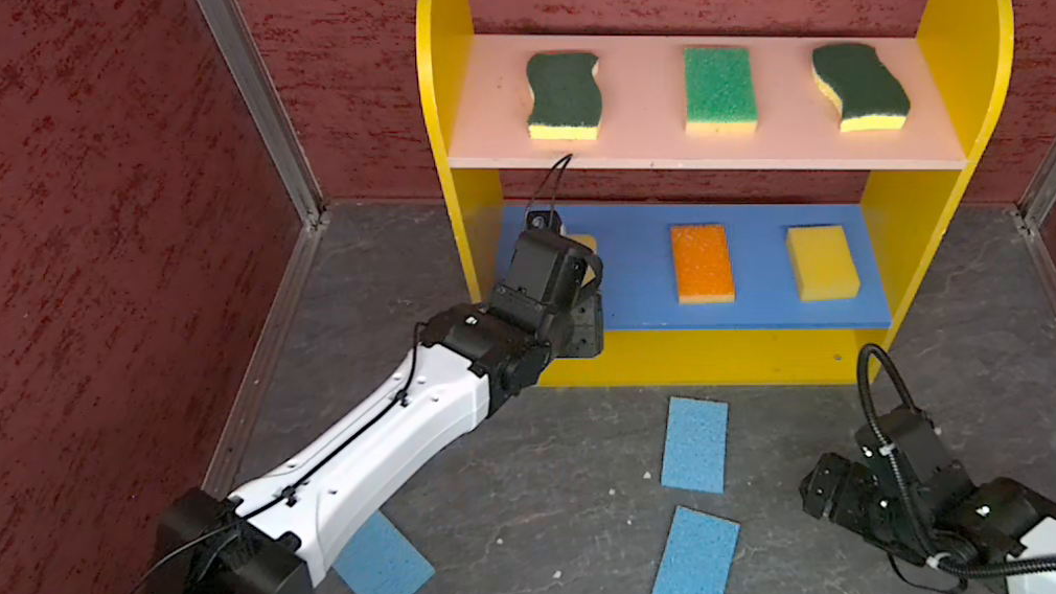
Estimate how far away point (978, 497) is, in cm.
61.6
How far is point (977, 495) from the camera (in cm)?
61.9
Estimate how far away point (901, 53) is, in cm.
80.9
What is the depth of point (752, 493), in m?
0.932
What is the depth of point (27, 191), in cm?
70.1
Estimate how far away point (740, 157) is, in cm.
71.1
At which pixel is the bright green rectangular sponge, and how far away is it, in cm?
(720, 98), 73.2 cm
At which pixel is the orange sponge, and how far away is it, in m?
(703, 257), 0.959 m
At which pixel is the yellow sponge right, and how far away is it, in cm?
(826, 268), 94.1 cm
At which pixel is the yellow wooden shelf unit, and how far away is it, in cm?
(442, 5), 65.2 cm
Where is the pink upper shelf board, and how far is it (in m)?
(642, 81), 0.777 m
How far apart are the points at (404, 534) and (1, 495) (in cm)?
37.8
